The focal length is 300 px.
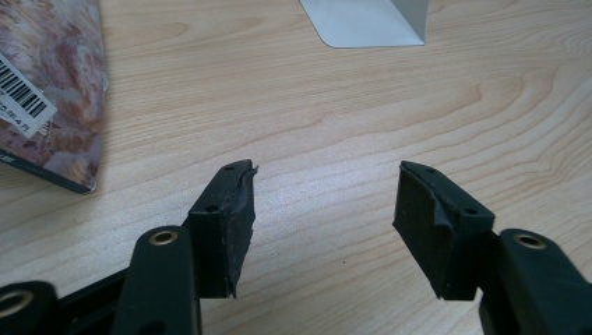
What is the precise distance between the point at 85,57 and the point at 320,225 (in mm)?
135

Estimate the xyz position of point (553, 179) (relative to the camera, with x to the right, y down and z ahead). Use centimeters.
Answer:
(15.6, 0.7, 18.2)

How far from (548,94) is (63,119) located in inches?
12.21

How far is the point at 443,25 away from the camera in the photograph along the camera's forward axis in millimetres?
258

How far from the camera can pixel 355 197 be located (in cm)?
14.6

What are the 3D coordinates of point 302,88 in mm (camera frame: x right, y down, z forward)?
(3, -47, 179)

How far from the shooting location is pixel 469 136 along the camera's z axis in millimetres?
187

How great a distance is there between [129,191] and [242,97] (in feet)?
0.25

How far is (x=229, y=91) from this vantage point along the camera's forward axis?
6.54 inches

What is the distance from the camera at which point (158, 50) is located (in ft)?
0.56

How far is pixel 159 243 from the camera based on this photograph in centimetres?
6.5

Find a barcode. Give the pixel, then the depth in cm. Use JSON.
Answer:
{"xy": [20, 91], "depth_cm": 10.0}

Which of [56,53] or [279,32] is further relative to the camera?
[279,32]

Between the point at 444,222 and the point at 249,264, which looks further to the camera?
the point at 249,264

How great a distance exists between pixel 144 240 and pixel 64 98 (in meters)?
0.09

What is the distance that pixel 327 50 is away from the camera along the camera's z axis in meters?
0.20

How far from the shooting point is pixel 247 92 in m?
0.17

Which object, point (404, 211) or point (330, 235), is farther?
point (330, 235)
